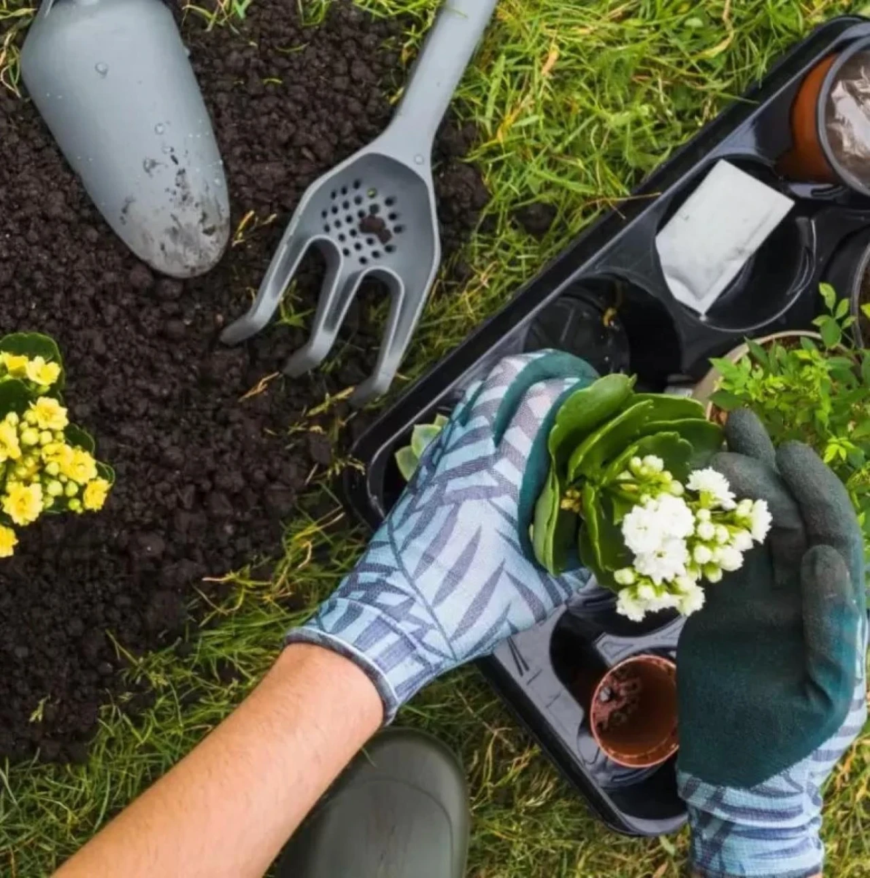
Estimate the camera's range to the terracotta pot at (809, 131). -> 90.9 cm
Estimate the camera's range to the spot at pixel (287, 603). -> 94.5 cm
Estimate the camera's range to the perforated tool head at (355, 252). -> 92.2 cm
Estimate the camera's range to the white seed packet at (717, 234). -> 94.7 cm
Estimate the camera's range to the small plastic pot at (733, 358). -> 90.8 cm
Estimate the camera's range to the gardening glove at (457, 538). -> 84.4 cm
